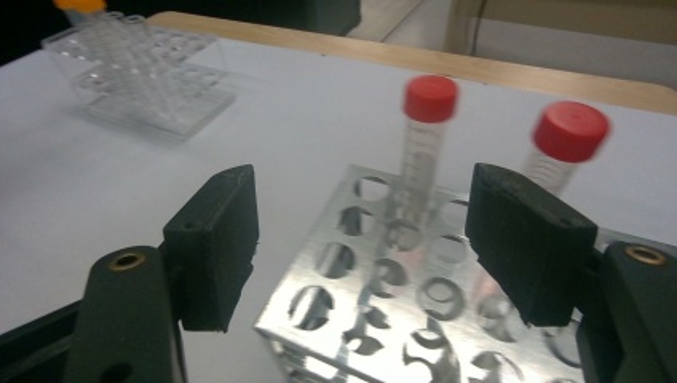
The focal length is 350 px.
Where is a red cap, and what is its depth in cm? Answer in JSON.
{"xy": [572, 130], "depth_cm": 11.0}
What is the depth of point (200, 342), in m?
0.203
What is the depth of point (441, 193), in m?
0.175
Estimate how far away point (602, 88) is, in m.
0.401
